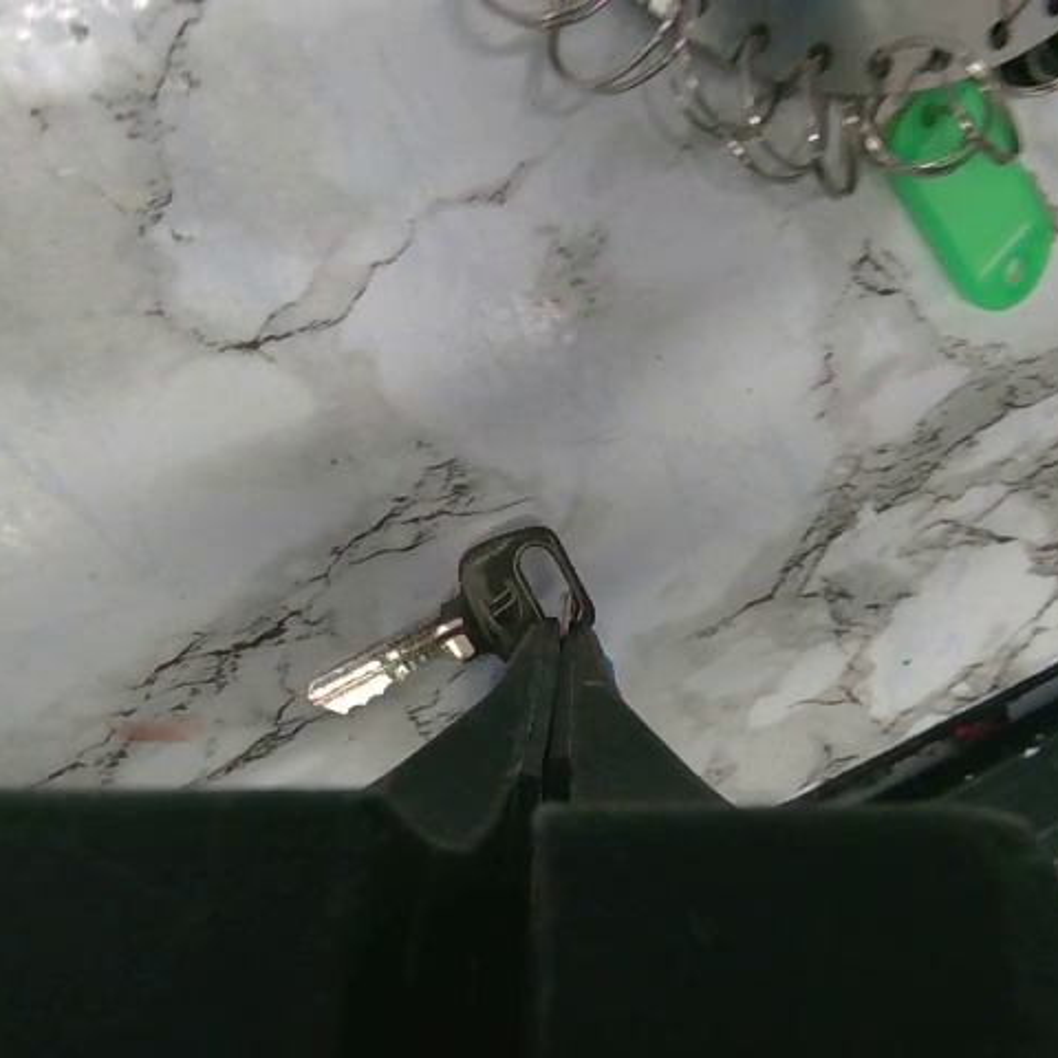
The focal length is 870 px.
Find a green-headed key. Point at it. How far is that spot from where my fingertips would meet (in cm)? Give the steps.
Where the fingertips would meet: pixel (564, 648), depth ~ 14.9 cm
Green-headed key: pixel (968, 199), depth ~ 15.7 cm
Forward = object depth - fingertip depth = 15.7 - 14.9 = 0.8 cm
Right of the fingertips ~ 7.4 cm
Down from the fingertips ~ -8.1 cm
Straight-line distance = sqrt(forward**2 + right**2 + down**2) = sqrt(0.8**2 + 7.4**2 + (-8.1)**2) = 11.0 cm
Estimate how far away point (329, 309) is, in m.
0.131
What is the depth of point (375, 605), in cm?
15.4
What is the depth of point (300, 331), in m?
0.131
